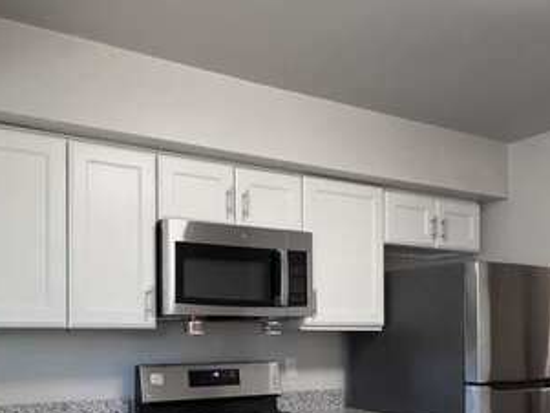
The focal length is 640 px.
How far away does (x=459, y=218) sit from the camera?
3.79 meters

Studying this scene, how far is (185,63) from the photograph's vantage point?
2.58m

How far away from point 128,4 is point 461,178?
2.20m

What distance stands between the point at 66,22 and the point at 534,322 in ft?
8.06

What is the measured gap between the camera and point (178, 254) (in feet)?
8.32

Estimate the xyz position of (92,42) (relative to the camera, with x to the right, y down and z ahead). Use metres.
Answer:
(-0.69, -0.62, 2.34)

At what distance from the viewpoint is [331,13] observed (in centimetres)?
226

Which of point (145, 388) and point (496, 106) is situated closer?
point (145, 388)

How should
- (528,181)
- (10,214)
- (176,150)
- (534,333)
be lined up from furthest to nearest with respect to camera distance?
1. (528,181)
2. (534,333)
3. (176,150)
4. (10,214)

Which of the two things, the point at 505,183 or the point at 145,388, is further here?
the point at 505,183

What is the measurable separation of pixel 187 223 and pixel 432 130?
159cm

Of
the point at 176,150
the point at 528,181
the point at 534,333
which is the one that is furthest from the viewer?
the point at 528,181

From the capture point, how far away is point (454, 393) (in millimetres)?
3014

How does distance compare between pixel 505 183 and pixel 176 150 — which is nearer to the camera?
pixel 176 150

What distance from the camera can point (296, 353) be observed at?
11.1 feet

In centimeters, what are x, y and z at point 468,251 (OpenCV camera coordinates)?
(107, 26, 385)

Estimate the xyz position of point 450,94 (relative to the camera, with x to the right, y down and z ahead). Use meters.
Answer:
(0.78, -0.51, 3.11)

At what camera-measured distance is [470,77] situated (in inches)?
115

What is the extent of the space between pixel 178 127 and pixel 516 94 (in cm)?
160

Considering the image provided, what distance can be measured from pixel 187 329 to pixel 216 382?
0.28m

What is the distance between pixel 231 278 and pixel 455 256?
5.83 ft

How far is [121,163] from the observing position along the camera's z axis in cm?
249

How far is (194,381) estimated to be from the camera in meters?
2.82
